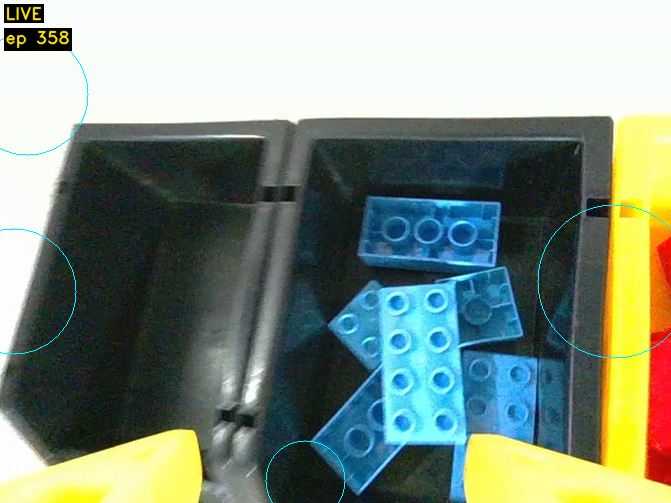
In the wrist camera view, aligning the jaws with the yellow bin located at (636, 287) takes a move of 0.09 m right and 0.01 m up.
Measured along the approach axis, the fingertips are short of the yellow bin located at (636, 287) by 0.06 m.
